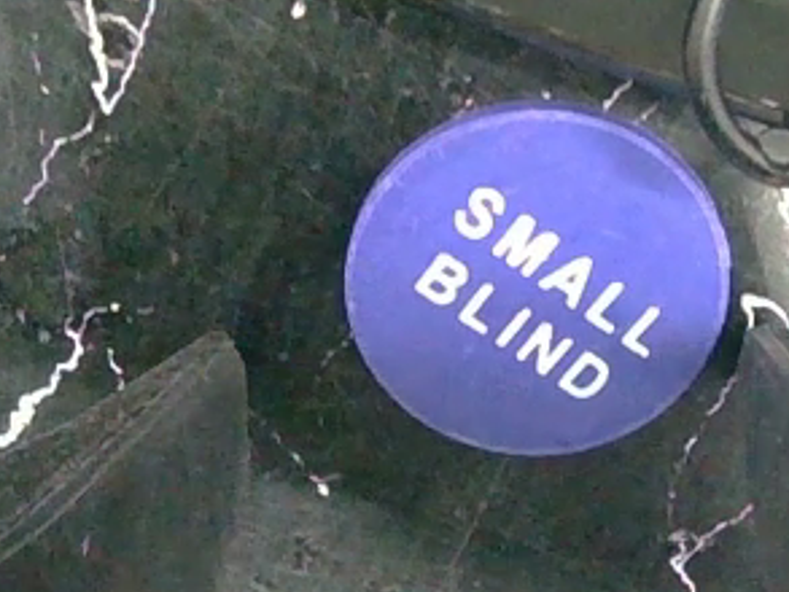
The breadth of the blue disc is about 0.04 meters.
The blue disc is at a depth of 0.13 meters.
